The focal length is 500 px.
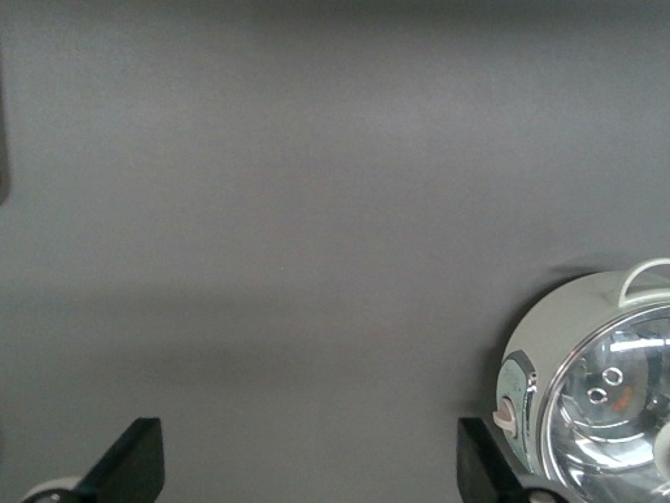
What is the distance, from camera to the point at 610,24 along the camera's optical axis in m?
0.52

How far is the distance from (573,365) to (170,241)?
1.413ft

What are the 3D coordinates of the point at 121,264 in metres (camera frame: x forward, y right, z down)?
(0.575, -0.246, 0.015)

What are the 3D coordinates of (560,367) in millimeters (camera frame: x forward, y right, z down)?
(444, 200, 103)

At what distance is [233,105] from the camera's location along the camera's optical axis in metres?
0.54

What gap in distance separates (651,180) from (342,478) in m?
0.50

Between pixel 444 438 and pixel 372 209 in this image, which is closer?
pixel 372 209

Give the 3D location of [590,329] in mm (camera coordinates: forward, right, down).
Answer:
(445, 227, 70)

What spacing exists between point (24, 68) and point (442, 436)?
0.63 m

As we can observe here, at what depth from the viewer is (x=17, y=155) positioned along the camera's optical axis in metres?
0.56

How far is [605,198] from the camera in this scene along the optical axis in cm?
54.9

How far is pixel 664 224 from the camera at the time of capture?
55.3cm

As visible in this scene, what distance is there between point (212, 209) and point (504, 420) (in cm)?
38.1

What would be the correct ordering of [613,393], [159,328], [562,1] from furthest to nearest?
[159,328]
[562,1]
[613,393]

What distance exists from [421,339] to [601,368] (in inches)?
7.59

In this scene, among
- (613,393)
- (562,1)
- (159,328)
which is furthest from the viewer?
(159,328)

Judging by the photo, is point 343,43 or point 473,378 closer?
point 343,43

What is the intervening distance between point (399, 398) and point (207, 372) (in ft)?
0.76

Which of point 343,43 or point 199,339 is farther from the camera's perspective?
point 199,339

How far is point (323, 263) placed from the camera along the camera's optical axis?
1.866 feet

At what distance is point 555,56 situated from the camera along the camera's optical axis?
525 millimetres

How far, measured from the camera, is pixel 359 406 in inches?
23.55

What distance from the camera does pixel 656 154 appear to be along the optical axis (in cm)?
54.0
